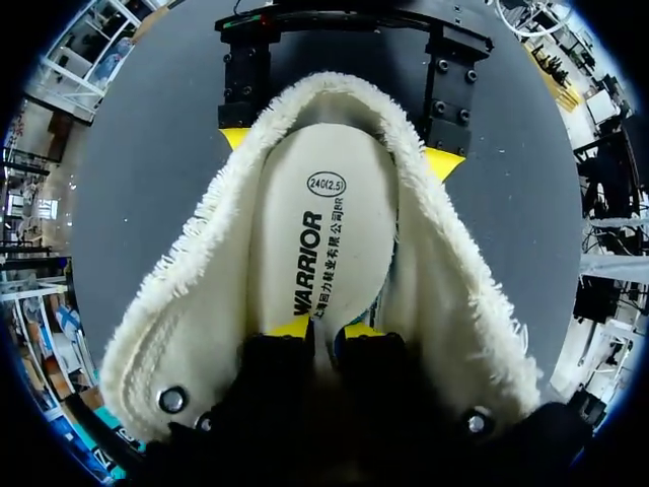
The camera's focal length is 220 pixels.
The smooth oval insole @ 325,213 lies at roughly 9.4 centimeters from the camera.
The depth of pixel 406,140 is 7.0 centimeters.
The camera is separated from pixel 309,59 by 11.8 centimeters.
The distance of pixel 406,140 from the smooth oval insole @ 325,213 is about 4.6 centimeters.
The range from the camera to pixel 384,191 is 9.3 centimeters.
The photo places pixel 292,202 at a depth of 9.4 centimeters.
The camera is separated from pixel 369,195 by 9.4 centimeters.
